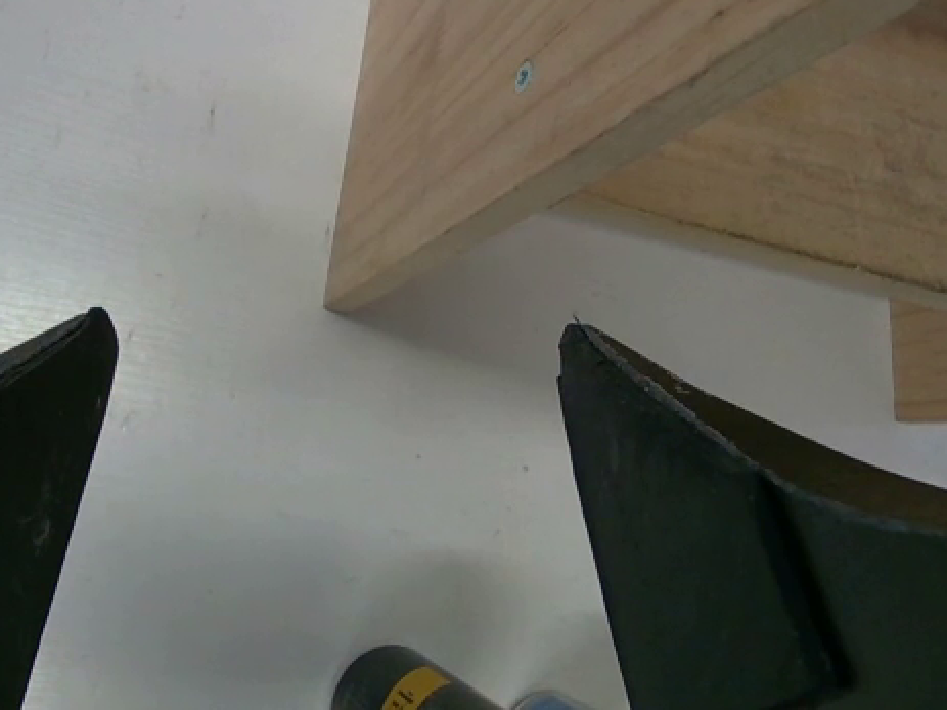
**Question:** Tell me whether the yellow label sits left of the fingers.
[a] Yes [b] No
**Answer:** b

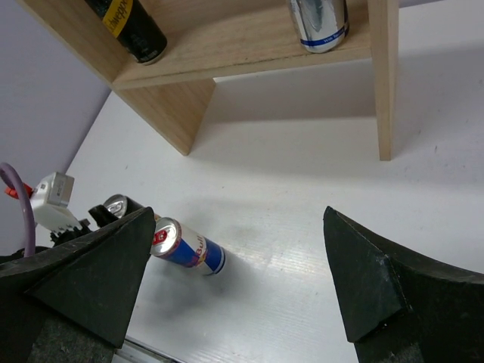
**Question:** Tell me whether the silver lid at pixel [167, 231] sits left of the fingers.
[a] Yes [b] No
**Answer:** a

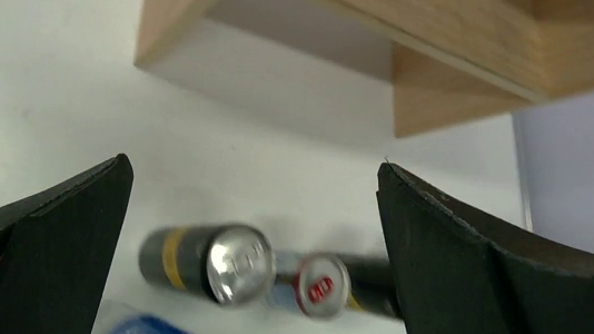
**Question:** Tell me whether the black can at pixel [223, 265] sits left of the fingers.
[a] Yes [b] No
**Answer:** a

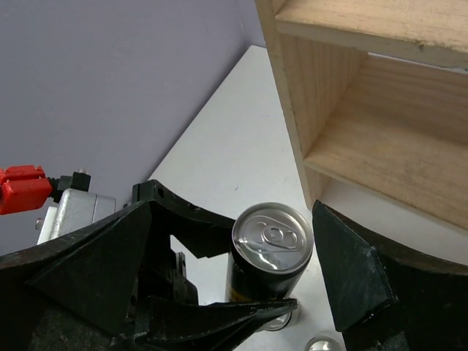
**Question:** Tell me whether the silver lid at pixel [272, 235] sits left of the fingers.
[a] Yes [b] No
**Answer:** b

